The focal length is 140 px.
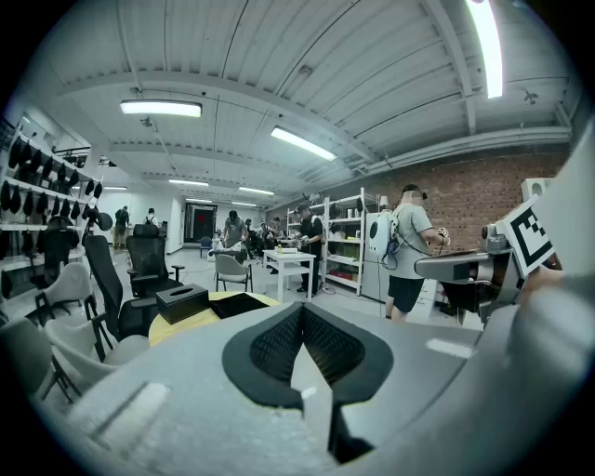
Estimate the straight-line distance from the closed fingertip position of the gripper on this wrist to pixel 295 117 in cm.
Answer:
221.5

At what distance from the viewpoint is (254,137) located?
2.228 m

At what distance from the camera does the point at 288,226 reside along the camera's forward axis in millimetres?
4785

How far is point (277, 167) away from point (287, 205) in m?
2.243

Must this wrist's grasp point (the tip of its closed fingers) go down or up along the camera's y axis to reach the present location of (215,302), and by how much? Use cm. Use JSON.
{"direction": "down", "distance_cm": 28.2}

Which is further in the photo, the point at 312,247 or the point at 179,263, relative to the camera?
the point at 179,263

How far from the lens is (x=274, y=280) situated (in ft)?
10.099

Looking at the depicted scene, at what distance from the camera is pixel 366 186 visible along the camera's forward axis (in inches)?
114.27

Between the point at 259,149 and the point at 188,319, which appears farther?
the point at 259,149

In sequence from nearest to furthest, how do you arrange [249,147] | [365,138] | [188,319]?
1. [188,319]
2. [365,138]
3. [249,147]

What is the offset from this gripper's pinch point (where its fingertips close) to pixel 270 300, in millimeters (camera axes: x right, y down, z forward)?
(-172, 316, 610)

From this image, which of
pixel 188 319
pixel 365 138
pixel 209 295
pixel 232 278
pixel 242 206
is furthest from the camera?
pixel 242 206

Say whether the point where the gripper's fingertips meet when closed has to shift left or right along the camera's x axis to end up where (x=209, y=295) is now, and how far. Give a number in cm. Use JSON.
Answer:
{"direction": "left", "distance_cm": 51.6}

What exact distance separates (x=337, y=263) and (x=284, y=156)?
9.303ft

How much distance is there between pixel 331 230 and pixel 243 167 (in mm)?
2870

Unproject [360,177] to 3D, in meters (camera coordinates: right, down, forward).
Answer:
(1.368, -1.286, 2.919)

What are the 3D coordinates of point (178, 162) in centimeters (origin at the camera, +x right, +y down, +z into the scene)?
(-321.7, -189.2, 277.6)

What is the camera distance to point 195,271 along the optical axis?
9.904 feet

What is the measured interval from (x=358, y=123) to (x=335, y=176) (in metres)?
1.546

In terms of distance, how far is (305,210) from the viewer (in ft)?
7.804

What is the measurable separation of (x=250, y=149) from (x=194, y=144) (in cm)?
121.7

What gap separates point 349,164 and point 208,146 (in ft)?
10.008

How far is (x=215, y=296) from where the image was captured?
0.671 meters

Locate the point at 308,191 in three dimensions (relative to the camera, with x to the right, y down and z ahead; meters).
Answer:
(0.290, -1.492, 4.776)

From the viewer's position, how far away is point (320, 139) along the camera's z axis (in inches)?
89.75

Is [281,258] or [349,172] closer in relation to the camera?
[281,258]

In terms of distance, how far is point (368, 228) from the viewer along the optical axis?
7.476 feet
